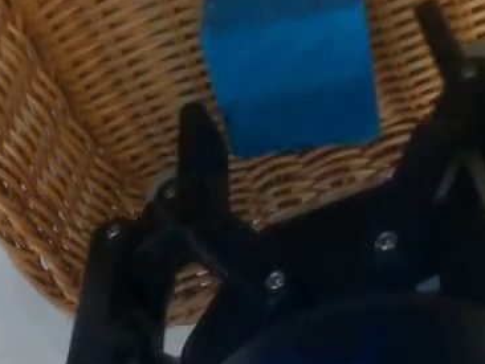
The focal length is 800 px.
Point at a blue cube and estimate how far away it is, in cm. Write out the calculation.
Location: (286, 39)
Endpoints: (209, 69), (369, 37)
Size in the image = √((369 − 209)² + (69 − 37)²) = 163 px
Actual size ≈ 4.8 cm
Depth = focal length × actual size / size in the image = 800 × 4.8 / 163 = 23.6 cm
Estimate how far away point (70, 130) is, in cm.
31.9
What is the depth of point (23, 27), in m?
0.300
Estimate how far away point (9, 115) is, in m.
0.291
